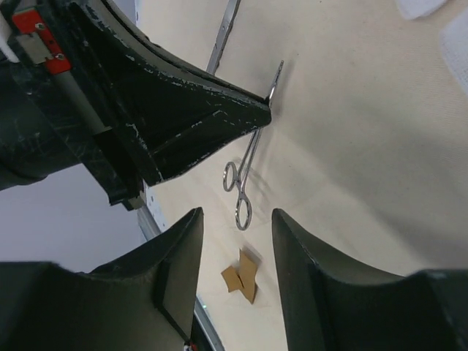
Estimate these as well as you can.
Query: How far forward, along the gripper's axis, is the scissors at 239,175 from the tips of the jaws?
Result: That'd be 8.4 centimetres.
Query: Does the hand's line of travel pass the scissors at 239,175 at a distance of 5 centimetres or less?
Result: nope
